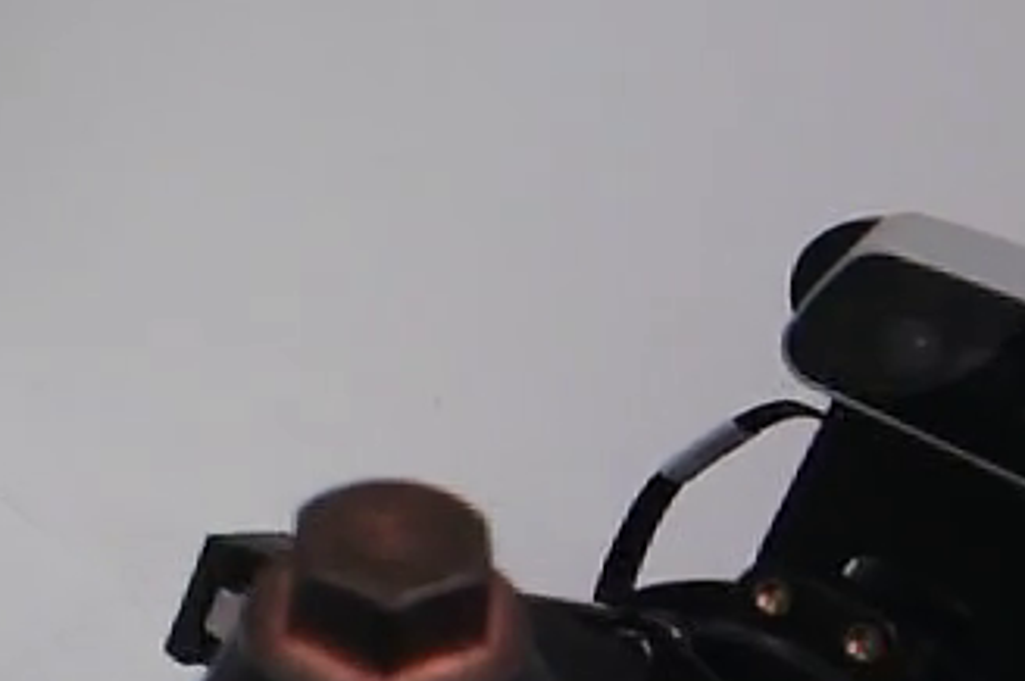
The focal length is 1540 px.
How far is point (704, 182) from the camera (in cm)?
67.3
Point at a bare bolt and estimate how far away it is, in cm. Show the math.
Pixel: (389, 566)
Edge pixels: (292, 576), (492, 576)
Span in the image = 492 - 292 = 200 px
True span ≈ 1.3 cm
Distance = focal length × true span / span in the image = 1540 × 1.3 / 200 = 10.0 cm
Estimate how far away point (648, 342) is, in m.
0.696
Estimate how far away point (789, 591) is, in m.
0.194
